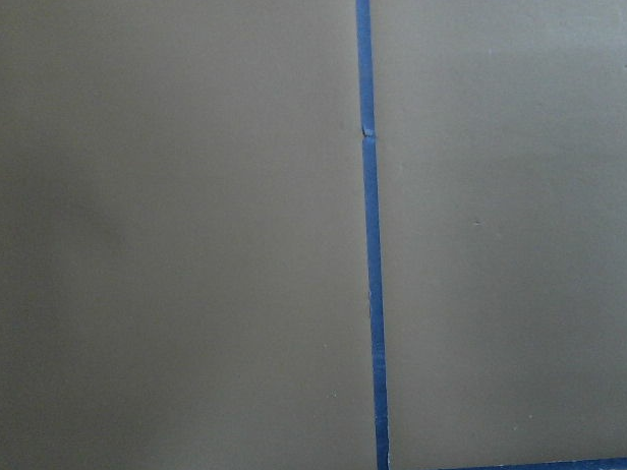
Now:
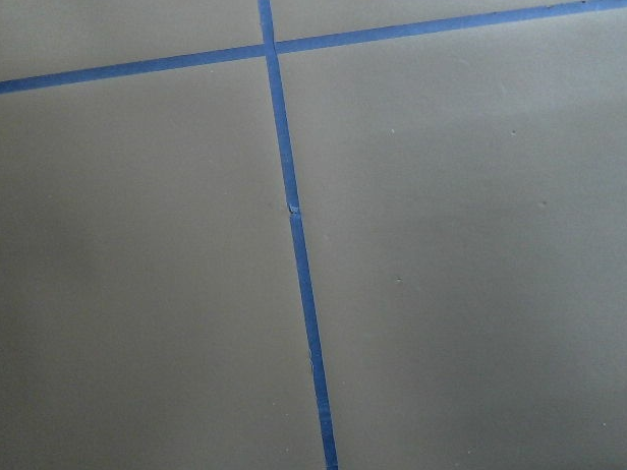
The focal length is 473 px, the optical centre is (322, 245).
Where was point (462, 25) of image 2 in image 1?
out of view
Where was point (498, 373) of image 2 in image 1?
[572, 336]
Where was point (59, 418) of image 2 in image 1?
[89, 339]
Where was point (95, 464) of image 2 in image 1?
[125, 392]
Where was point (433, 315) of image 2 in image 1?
[509, 266]
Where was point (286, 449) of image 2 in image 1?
[334, 394]
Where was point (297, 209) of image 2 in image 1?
[372, 132]
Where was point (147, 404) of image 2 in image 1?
[186, 333]
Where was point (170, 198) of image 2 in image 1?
[229, 106]
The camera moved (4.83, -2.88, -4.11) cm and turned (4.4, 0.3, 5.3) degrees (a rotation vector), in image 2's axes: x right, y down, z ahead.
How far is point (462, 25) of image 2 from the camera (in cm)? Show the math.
In image 1: out of view, so can't triangulate
Depth by eye ≈ 39.6 cm
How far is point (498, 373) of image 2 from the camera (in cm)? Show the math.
In image 1: (572, 336)
Lens distortion: small
Corrected for the turn = (572, 336) rotated by (-4.4, -0.3, -5.3) degrees = (582, 350)
Shift in x = 582 - 498 = 84 px
Pixels from centre = 582 - 322 = 260 px
Depth = (focal length × move right - pixels from centre × move ahead) / shift = (473 × 4.83 - 260 × (-4.11)) / 84 = (2284.59 - (-1068.6)) / 84 = 3353.19 / 84 = 39.9 cm
